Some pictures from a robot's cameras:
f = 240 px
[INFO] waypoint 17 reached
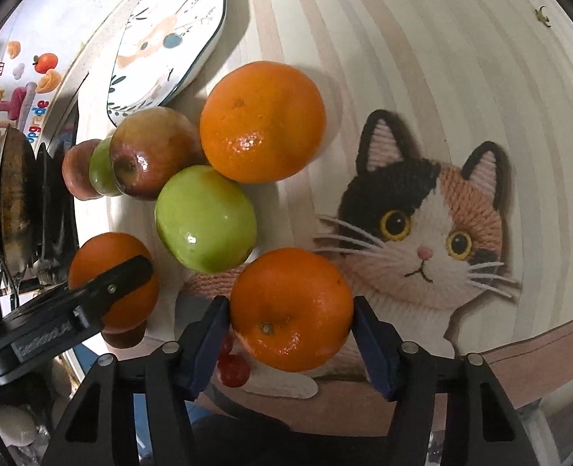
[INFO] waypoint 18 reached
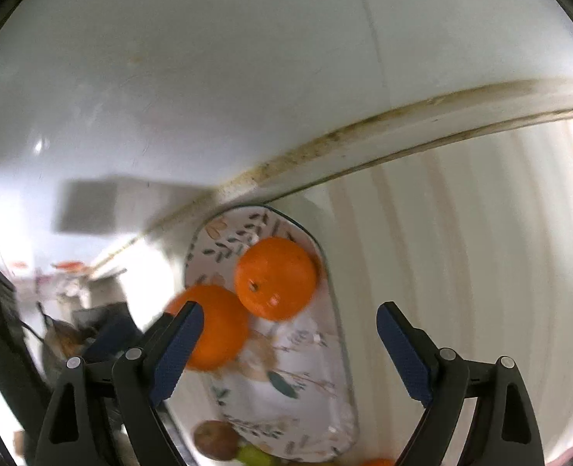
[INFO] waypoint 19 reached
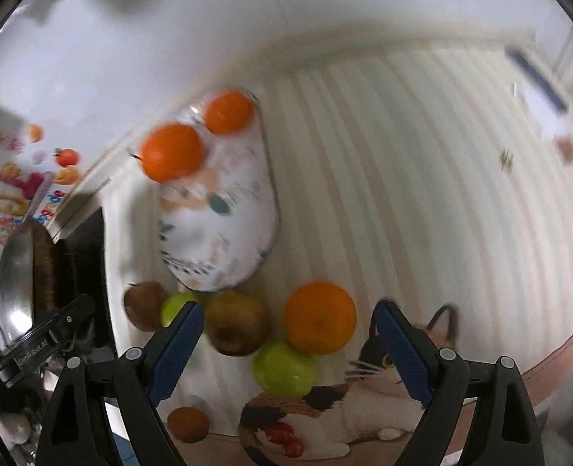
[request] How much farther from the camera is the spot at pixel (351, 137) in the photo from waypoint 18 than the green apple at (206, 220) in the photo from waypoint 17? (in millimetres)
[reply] 48 mm
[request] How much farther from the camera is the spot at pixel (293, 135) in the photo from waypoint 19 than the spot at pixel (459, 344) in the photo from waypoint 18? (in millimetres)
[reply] 127 mm
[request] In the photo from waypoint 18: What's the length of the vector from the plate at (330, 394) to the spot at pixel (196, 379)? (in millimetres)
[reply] 193 mm
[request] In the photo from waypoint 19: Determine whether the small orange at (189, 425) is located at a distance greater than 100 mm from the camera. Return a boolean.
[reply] true
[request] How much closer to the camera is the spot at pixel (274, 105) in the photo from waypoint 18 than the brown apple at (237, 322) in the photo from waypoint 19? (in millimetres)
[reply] 79 mm
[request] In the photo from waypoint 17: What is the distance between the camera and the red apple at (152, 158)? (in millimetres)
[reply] 101 mm
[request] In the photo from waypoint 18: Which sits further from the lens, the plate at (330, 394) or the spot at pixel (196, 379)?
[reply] the spot at pixel (196, 379)
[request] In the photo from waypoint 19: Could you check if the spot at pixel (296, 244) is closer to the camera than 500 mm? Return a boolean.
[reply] true
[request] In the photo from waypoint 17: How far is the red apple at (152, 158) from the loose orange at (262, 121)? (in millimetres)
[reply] 62 mm
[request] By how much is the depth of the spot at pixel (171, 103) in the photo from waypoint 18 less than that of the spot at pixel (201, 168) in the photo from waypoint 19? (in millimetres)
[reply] 205 mm
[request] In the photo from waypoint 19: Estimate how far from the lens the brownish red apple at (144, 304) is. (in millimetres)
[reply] 233 mm
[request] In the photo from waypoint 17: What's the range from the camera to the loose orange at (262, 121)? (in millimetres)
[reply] 79 mm
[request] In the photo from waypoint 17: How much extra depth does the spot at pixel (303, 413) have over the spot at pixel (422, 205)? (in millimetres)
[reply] 31 mm
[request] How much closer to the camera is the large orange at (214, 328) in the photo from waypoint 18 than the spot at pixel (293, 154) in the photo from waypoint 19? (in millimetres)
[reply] 96 mm
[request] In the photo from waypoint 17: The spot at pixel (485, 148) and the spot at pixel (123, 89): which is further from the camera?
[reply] the spot at pixel (123, 89)
